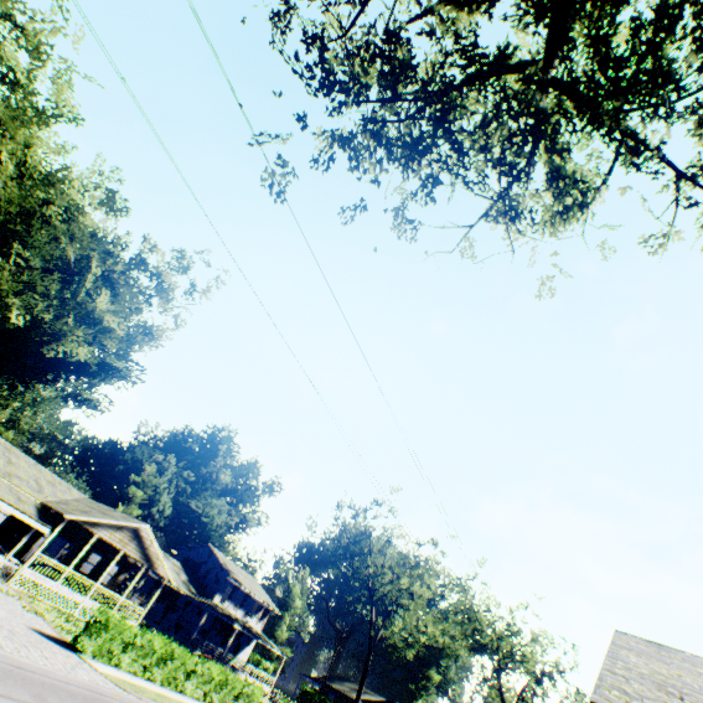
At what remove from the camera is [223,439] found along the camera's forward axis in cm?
6973

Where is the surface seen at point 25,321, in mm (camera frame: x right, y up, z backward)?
(-15380, 1363, -18298)

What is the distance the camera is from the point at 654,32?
19.4 ft

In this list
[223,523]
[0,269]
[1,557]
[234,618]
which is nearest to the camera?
[0,269]

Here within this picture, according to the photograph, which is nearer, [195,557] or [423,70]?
[423,70]

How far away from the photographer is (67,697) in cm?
1214

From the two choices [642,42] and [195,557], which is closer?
[642,42]

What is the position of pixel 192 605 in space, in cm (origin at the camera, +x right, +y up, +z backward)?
(-1709, -2734, -4115)

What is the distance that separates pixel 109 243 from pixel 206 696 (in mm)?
56801

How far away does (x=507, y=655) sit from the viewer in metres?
58.4

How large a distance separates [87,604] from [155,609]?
13.8 meters

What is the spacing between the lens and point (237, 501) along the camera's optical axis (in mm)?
66106

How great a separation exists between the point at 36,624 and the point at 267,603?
116 ft

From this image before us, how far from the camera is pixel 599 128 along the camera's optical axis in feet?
26.1

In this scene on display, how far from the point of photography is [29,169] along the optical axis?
18.5 m

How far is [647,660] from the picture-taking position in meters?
5.15

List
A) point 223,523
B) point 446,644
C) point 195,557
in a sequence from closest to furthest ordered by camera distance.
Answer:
point 195,557, point 223,523, point 446,644

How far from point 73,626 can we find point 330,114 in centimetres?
3024

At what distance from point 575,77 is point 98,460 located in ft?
244

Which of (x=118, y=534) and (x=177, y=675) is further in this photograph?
(x=118, y=534)

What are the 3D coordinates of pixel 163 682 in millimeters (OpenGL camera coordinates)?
(-10178, -17857, -20461)

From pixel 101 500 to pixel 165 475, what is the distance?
32.6 feet

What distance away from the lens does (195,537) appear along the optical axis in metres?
61.8
